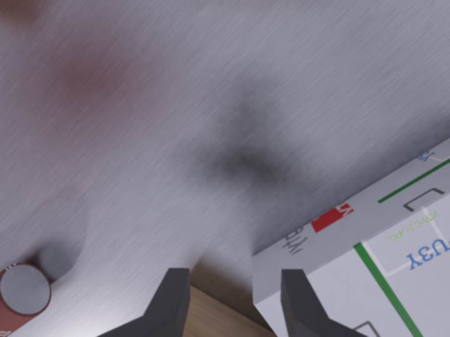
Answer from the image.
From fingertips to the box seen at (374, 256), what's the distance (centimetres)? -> ~6.4 cm
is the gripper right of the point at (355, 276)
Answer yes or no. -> no
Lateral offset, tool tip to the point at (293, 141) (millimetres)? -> 31 mm to the right
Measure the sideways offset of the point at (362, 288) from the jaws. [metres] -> 0.055 m to the right
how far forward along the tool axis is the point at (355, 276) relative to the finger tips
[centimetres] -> ~2.7 cm
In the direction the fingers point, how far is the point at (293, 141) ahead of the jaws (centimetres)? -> ~7.3 cm
